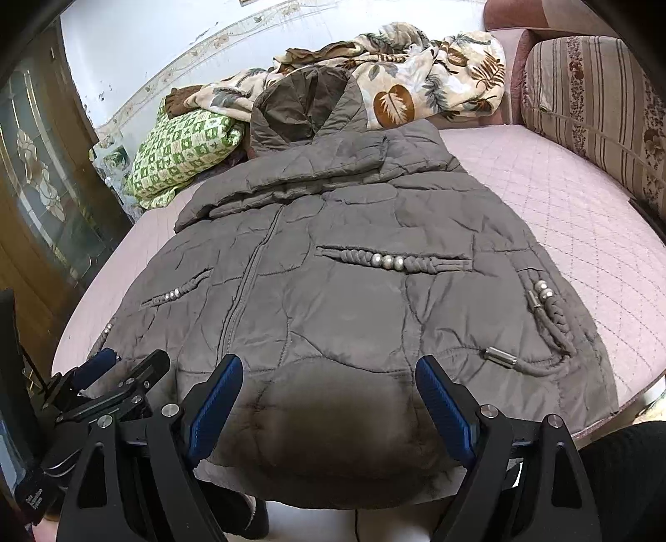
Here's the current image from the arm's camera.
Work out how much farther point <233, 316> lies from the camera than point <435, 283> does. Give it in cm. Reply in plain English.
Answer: Around 3.3 centimeters, I think.
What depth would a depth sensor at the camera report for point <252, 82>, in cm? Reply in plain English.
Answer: About 59.7 centimeters from the camera.
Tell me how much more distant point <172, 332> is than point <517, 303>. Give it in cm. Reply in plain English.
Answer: The gap is 8.5 centimeters.
